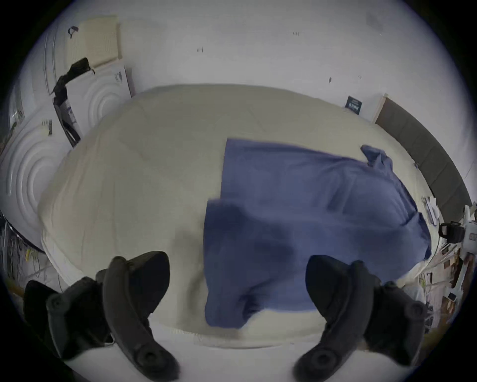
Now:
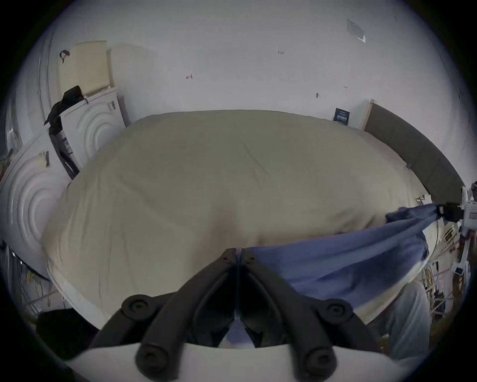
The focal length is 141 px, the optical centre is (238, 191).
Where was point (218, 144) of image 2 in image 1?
[222, 112]
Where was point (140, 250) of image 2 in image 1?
[129, 205]
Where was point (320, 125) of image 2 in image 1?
[330, 110]
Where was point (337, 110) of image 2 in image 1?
[349, 98]
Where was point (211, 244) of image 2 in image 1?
[204, 201]
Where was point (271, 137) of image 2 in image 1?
[278, 111]
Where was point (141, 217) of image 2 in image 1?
[135, 173]
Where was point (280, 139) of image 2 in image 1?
[288, 114]
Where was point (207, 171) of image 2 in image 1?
[209, 133]
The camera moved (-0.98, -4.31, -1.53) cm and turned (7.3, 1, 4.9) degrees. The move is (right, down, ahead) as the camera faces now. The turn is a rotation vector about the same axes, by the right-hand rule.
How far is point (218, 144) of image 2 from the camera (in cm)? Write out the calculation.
Same point in image 1: (222, 112)
Lens distortion: too large to triangulate
Depth by eye ≈ 46.9 cm
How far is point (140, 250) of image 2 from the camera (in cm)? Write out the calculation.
Same point in image 1: (129, 205)
Lens distortion: too large to triangulate
Depth by eye ≈ 20.8 cm
